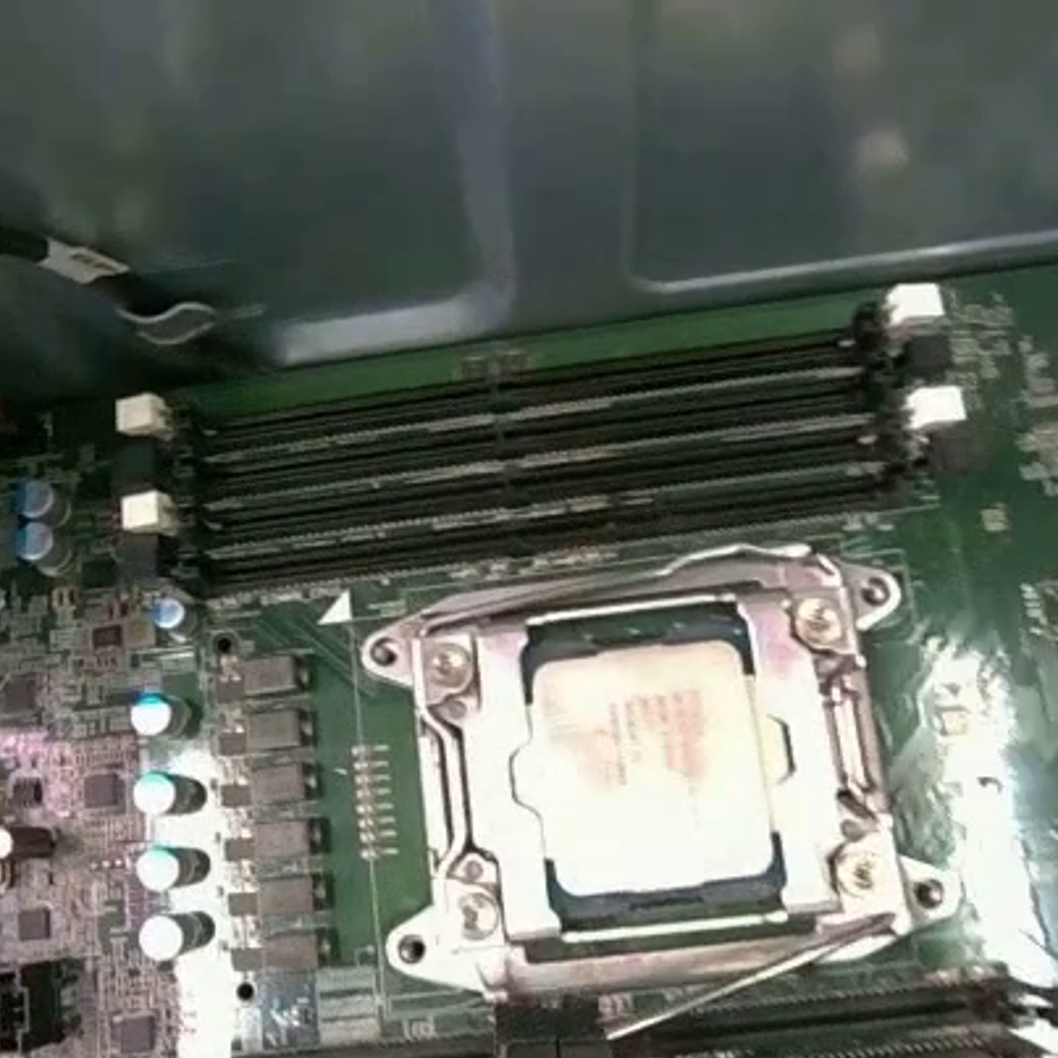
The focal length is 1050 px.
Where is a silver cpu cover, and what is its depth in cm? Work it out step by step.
Pixel: (655, 802)
Opposite edges: (619, 576), (682, 983)
Span in the image = √((682 − 619)² + (983 − 576)²) = 412 px
Real span ≈ 7.6 cm
Distance from the camera = focal length × real span ÷ span in the image = 1050 × 7.6 ÷ 412 = 19.4 cm
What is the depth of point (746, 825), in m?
0.184
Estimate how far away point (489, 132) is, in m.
0.158
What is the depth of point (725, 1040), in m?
0.182
